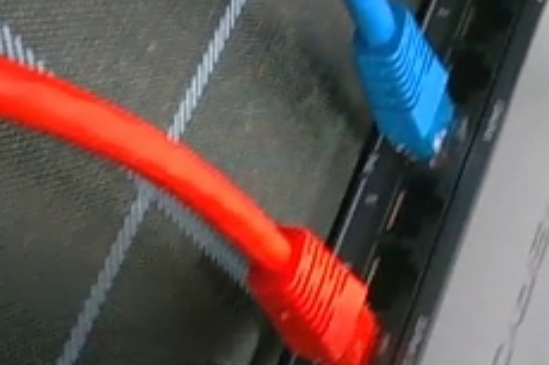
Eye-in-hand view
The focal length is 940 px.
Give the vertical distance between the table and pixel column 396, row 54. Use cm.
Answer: 1.6
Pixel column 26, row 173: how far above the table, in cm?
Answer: 0.0
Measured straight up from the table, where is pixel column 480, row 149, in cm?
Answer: 2.3
